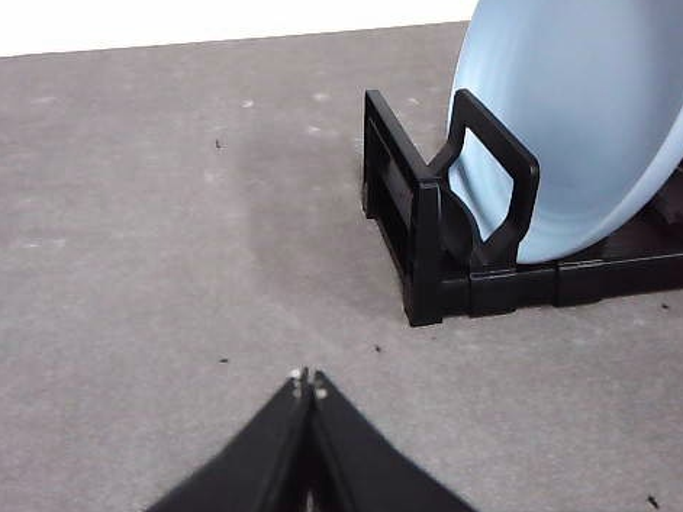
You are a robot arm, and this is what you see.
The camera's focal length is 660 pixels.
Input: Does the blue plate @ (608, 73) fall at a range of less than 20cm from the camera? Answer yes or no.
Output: no
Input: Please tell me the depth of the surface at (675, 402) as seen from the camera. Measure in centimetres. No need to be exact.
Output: around 28cm
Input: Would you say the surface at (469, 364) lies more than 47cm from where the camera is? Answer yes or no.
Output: no
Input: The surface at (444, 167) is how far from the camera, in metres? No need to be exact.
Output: around 0.40m
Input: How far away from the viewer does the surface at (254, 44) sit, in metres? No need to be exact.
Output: around 0.70m
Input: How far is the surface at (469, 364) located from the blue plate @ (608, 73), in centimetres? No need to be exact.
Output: around 15cm
